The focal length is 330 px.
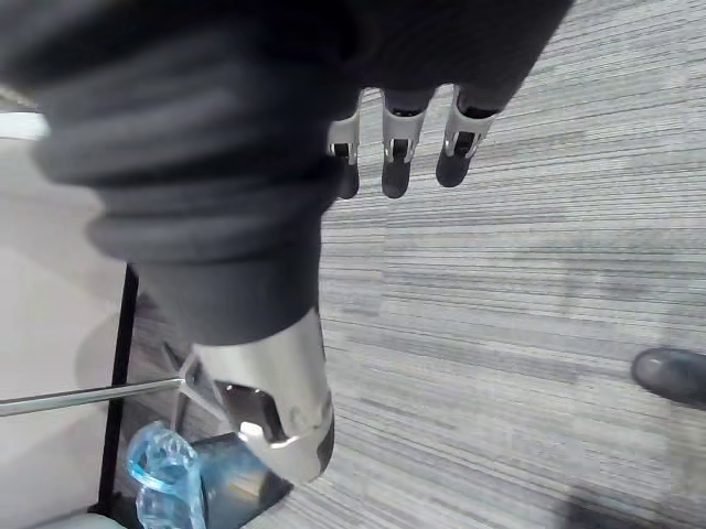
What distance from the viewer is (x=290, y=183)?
52 millimetres

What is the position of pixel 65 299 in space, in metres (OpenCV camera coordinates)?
(-0.964, 0.084, 1.165)

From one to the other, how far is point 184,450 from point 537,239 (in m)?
0.72

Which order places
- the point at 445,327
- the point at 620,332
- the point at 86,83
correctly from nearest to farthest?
the point at 86,83 → the point at 620,332 → the point at 445,327

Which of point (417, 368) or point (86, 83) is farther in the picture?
point (417, 368)

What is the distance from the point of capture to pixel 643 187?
0.48 meters

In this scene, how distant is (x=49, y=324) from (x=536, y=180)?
1.47 meters

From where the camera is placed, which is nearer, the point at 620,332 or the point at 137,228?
the point at 137,228

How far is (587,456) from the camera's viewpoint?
1.581 ft

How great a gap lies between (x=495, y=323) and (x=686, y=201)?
1.000 ft

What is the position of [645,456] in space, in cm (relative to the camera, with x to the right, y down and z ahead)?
(41.0, 24.6, 44.4)

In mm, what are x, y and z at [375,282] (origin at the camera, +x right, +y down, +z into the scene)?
(72, 16, 733)

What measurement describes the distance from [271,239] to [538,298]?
1.951ft

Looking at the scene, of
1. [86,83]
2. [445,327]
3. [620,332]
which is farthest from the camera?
[445,327]

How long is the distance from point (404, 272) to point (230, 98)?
668 mm

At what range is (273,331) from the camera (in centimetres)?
6.0

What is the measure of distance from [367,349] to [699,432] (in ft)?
1.68

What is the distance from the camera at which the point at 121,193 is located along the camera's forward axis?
1.87 inches

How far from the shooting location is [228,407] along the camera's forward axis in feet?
0.22

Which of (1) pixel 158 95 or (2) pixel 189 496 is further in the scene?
(2) pixel 189 496

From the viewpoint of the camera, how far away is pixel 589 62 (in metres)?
0.54

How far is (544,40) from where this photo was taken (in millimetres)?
63

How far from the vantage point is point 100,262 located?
1.25 meters
